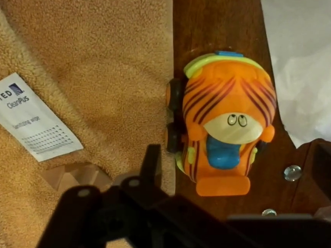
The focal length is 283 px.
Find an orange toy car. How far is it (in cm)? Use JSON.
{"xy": [228, 129], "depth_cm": 21.0}
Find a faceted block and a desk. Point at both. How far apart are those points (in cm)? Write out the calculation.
Faceted block: pixel (77, 176), depth ≈ 26.0 cm
Desk: pixel (217, 14), depth ≈ 24.1 cm
Gap in the image plane ≈ 19.0 cm
Depth gap = 26.0 − 24.1 = 1.9 cm
Distance = √(gap in the image plane² + depth gap²) = √(19.0² + 1.9²) = 19.1 cm
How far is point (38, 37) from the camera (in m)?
0.228
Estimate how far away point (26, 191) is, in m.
0.281
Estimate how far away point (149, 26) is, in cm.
23.5
